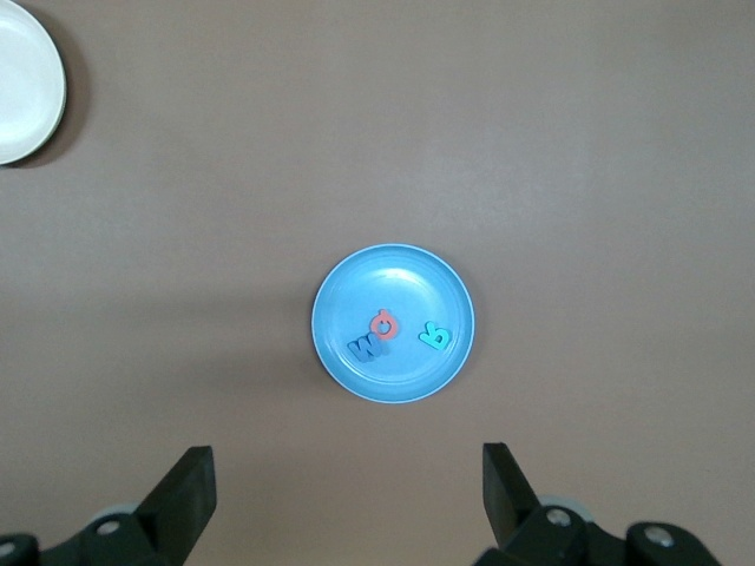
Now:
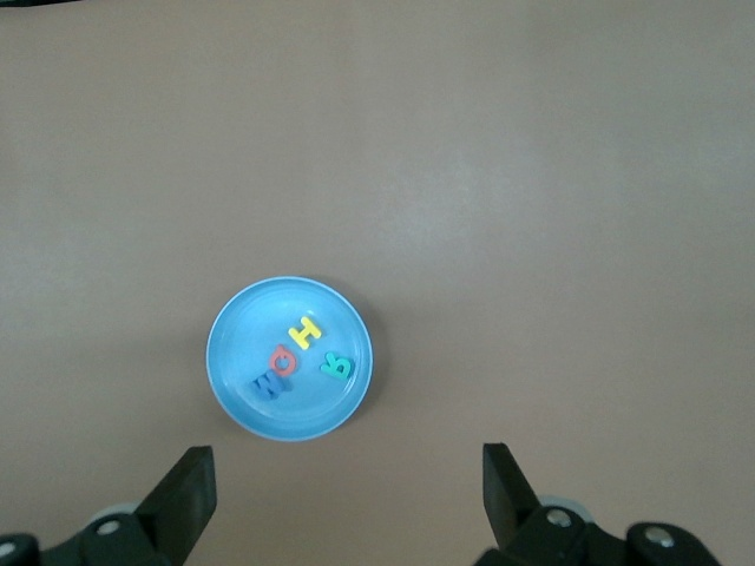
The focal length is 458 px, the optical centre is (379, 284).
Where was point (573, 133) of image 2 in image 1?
[695, 131]
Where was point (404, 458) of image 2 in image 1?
[487, 430]
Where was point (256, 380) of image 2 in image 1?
[357, 340]
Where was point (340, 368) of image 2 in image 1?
[438, 338]
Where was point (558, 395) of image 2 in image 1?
[644, 386]
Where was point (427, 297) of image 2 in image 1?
[530, 278]
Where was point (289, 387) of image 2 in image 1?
[386, 351]
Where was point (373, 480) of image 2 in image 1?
[455, 448]
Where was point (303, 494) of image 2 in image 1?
[387, 455]
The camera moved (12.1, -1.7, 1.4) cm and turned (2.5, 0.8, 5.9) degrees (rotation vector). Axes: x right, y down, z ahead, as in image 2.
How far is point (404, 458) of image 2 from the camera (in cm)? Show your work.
Same point in image 1: (487, 430)
Lens distortion: small
Without the rotation = (487, 430) rotated by (-2.5, -0.8, -5.9) degrees = (497, 440)
Disparity in x = 497 - 404 = 93 px
Pixels from centre = 497 - 379 = 118 px
Depth = (focal length * move right - pixels from centre * move ahead) / disparity = (458 * 12.1 - 118 * 1.4) / 93 = (5541.8 - 165.2) / 93 = 5376.6 / 93 = 57.8 cm
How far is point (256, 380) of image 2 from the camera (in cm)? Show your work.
Same point in image 1: (357, 340)
Lens distortion: small
Without the rotation = (357, 340) rotated by (-2.5, -0.8, -5.9) degrees = (357, 363)
Disparity in x = 357 - 256 = 101 px
Pixels from centre = 357 - 379 = -22 px
Depth = (focal length * move right - pixels from centre * move ahead) / disparity = (458 * 12.1 - (-22) * 1.4) / 101 = (5541.8 - (-30.8)) / 101 = 5572.6 / 101 = 55.2 cm
